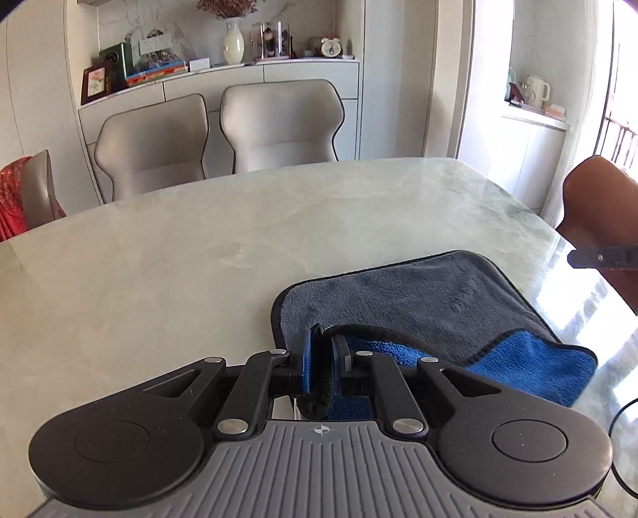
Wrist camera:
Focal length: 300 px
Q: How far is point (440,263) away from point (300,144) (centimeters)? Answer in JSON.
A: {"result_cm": 90.2}
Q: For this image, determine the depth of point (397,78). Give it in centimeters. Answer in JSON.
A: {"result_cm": 116.2}
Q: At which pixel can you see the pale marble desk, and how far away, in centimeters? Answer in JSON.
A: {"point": [179, 255], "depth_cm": 37.1}
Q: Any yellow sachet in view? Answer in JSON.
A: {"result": false}
